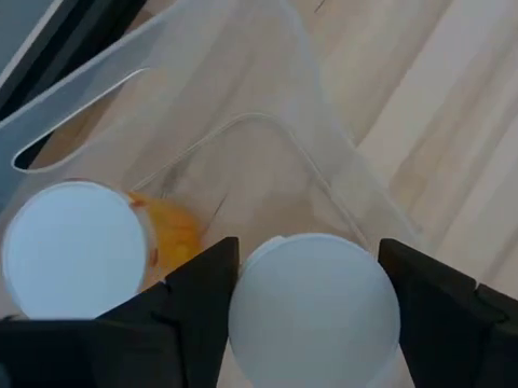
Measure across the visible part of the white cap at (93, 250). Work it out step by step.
Real size ~ 4.1 cm
Opposite edges: (2, 250), (147, 250)
Size in pixels = 147 - 2 = 145 px
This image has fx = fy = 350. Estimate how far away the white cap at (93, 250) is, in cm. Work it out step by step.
Distance = focal length * real size / size in pixels = 350 * 4.1 / 145 = 9.9 cm
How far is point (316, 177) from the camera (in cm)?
17.1
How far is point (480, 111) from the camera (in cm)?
17.1
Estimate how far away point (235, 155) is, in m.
0.172
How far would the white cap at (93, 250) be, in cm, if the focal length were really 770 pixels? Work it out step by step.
Distance = focal length * real size / size in pixels = 770 * 4.1 / 145 = 21.8 cm
